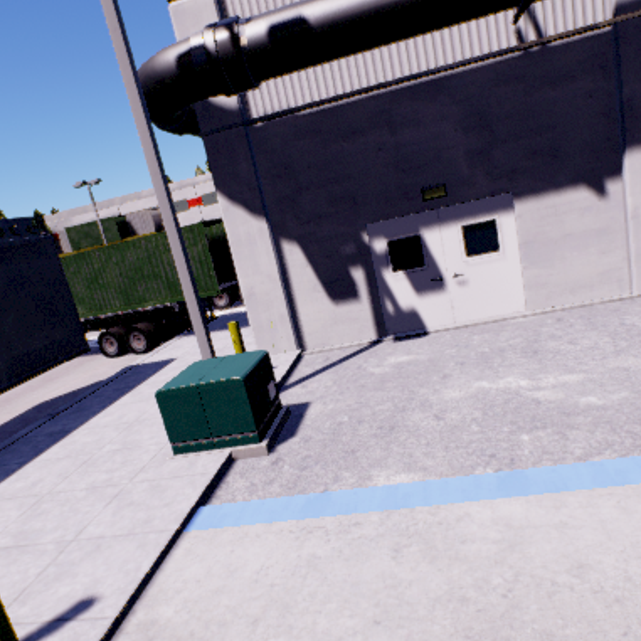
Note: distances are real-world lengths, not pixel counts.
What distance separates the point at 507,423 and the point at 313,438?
8.46 feet

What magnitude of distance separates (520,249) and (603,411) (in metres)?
5.54

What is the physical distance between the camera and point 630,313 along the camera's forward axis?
9.98m

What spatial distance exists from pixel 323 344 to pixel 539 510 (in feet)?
26.2

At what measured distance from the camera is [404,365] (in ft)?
32.3

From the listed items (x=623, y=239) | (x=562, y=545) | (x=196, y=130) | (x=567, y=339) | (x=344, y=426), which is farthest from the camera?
(x=196, y=130)

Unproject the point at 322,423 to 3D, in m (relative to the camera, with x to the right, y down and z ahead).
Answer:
(0.02, 1.56, 7.95)

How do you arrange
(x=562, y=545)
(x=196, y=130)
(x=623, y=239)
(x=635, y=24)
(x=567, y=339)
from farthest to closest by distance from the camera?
(x=196, y=130)
(x=623, y=239)
(x=635, y=24)
(x=567, y=339)
(x=562, y=545)

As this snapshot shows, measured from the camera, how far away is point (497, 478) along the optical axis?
5334 mm

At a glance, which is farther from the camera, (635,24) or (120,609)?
(635,24)

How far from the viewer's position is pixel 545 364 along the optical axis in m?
8.35

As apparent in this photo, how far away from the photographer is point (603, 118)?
10.6 metres

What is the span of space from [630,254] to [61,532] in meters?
11.0

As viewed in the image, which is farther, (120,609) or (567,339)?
(567,339)

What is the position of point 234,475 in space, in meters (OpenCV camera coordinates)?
(-1.11, 2.02, 6.83)

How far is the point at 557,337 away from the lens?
9541 mm

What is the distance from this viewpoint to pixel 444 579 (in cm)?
406

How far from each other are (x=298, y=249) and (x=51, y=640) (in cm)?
898

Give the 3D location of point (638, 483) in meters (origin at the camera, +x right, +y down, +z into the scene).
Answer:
(2.85, 1.48, 4.76)

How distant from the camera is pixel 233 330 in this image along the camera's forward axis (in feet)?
34.4

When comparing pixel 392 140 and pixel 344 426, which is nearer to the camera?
pixel 344 426

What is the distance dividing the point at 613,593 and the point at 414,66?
32.6 ft

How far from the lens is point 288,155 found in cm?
1158
